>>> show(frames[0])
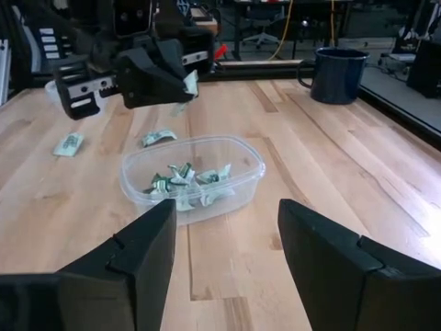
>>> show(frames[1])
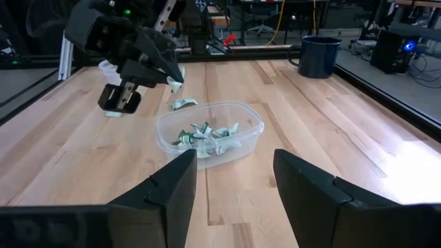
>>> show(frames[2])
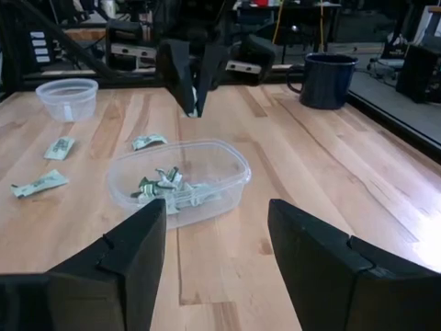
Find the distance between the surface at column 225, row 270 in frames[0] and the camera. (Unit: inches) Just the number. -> 10.1
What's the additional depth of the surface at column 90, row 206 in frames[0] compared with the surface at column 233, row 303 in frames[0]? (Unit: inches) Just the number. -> 3.6
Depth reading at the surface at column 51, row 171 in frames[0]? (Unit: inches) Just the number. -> 14.8
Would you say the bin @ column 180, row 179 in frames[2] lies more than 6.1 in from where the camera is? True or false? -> true
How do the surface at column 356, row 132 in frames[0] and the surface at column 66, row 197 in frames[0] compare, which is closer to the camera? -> surface at column 66, row 197 in frames[0]
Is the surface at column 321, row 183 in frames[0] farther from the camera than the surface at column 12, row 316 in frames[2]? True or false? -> true
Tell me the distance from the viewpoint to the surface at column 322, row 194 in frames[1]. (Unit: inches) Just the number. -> 2.6
